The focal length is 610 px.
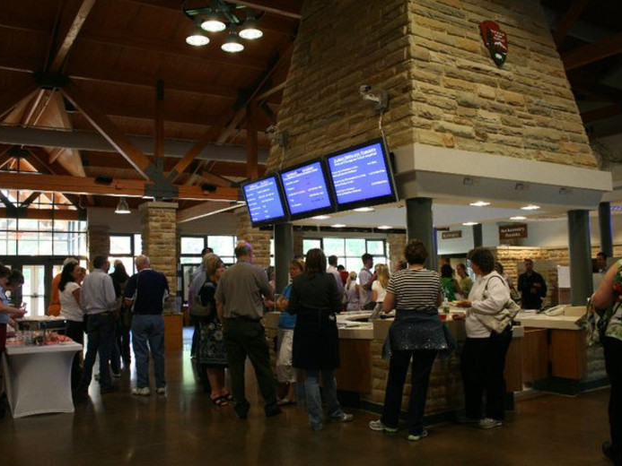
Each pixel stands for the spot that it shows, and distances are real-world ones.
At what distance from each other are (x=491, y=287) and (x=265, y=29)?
7721mm

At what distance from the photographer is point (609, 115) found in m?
12.9

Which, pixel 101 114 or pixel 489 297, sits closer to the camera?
pixel 489 297

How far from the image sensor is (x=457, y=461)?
4301 mm

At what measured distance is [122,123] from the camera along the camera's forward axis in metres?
14.8

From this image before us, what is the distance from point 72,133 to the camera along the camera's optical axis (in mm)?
14359

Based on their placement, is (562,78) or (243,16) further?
(243,16)

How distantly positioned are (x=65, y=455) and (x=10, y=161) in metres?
17.7

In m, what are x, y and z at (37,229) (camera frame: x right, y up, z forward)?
(-9.68, 0.11, 21.36)

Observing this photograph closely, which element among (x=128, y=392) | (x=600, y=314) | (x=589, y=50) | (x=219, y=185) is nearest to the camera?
(x=600, y=314)

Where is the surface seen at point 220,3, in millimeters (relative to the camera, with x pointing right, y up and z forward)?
(-1110, 2818, 7456)

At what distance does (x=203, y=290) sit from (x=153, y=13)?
265 inches

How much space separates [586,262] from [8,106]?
10.3 m

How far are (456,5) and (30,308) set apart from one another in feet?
60.8

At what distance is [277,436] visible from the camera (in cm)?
504

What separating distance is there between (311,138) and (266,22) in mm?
4697

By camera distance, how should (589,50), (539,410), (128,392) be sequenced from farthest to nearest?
(589,50) > (128,392) > (539,410)

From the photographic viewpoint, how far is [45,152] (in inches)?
763

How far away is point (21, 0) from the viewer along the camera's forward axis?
10369mm

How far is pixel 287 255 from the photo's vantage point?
7749mm

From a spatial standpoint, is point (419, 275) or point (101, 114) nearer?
point (419, 275)

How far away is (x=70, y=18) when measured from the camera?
378 inches

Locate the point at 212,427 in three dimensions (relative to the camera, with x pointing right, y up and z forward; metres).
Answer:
(-0.88, -1.73, 5.40)
